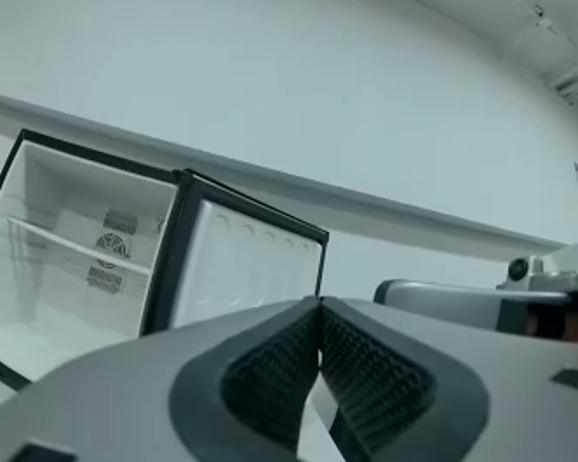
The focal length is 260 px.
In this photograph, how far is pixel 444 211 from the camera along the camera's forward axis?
1.196m

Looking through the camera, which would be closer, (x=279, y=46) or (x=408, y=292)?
(x=408, y=292)

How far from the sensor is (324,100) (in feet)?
3.670

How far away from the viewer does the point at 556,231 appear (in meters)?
1.410

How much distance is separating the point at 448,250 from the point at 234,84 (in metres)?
1.322

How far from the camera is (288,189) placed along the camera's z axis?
3.601ft

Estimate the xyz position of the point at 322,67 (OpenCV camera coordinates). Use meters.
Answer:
(0.160, -0.808, 1.133)

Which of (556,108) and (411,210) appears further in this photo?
(556,108)

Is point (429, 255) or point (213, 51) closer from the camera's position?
point (213, 51)

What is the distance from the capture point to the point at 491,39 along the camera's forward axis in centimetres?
140.4

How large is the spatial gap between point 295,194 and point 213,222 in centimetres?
68.9

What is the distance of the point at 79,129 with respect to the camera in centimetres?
94.7

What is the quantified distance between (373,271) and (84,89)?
1.521 meters

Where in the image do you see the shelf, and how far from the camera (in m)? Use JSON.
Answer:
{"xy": [79, 248], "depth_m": 0.508}

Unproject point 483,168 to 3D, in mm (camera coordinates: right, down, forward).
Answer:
(1146, -326, 1290)

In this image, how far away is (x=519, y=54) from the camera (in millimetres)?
1433

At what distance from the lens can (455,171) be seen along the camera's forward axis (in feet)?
4.056

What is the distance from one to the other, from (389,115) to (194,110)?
0.936 m
